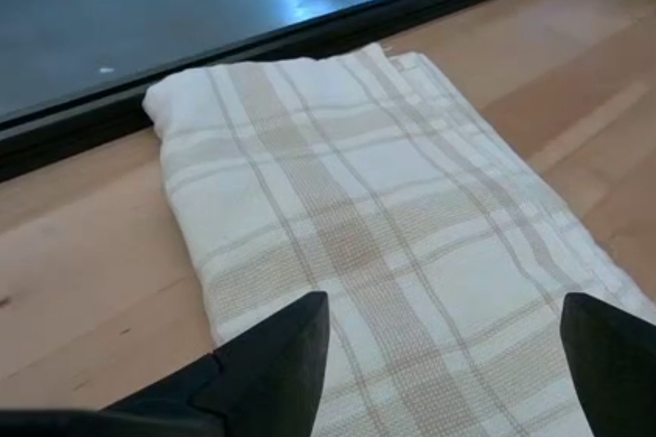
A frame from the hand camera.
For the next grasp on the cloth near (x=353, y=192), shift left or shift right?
left
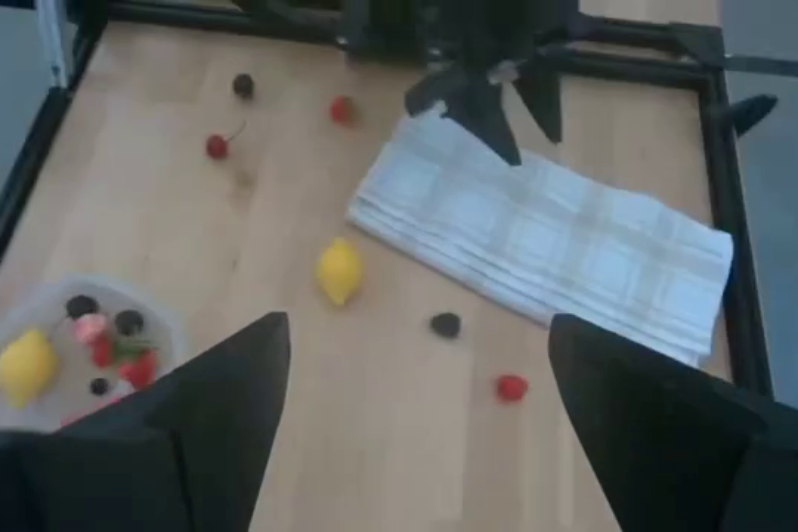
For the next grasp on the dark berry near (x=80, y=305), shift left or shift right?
left
